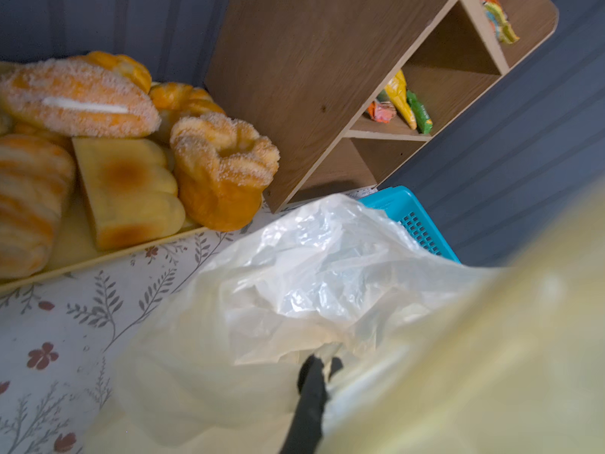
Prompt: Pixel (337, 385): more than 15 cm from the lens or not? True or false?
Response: false

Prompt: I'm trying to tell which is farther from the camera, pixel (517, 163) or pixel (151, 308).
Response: pixel (517, 163)

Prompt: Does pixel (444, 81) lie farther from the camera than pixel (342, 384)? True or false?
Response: true

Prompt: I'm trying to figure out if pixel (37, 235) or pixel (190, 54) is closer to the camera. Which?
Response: pixel (37, 235)

